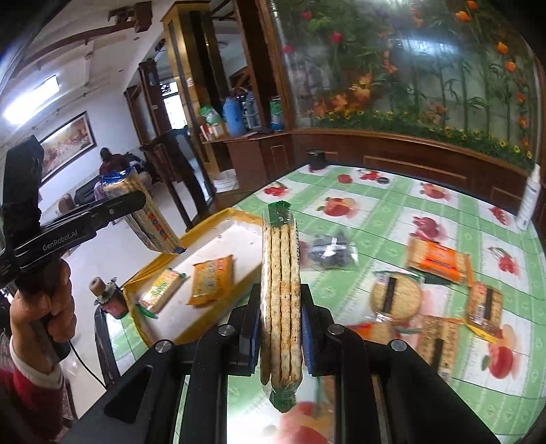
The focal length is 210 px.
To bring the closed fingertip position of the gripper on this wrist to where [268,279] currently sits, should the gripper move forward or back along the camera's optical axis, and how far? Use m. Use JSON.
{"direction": "back", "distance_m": 0.027}

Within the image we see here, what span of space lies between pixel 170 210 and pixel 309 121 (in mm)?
2128

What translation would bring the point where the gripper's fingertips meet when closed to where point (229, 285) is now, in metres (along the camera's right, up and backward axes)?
(-0.079, -0.044, -0.194)

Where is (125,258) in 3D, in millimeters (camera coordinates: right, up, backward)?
(-1749, -257, -1921)

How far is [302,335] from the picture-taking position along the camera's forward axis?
0.286ft

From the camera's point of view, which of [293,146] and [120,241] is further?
[120,241]

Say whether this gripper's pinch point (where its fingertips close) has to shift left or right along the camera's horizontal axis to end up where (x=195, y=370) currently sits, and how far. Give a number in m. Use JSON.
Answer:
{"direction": "left", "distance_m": 0.029}

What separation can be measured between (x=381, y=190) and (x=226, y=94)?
7.059ft

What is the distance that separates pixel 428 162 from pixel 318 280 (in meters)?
1.108

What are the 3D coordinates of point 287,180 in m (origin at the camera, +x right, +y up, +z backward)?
(0.029, 0.171, -0.635)

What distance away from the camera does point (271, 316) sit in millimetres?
91

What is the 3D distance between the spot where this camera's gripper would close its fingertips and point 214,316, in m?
0.184

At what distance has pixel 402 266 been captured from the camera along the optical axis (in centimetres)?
29.3

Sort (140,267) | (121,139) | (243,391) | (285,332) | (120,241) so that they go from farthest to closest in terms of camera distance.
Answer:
(121,139), (120,241), (140,267), (243,391), (285,332)

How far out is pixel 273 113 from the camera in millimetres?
1431

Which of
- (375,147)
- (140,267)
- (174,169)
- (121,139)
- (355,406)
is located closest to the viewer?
(355,406)

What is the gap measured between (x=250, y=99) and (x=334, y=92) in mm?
736

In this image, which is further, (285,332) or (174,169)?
(174,169)

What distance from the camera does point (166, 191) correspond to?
10.746ft

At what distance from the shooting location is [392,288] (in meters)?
0.250

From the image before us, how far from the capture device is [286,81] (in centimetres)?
121.2

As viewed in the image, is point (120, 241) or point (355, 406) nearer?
point (355, 406)

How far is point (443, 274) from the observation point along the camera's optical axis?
239 millimetres

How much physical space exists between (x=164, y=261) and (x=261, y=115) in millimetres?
1492

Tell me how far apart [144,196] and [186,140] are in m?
1.126

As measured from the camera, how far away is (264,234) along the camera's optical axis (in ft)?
0.393

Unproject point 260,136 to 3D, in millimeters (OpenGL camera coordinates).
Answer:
(-135, 757, -1481)
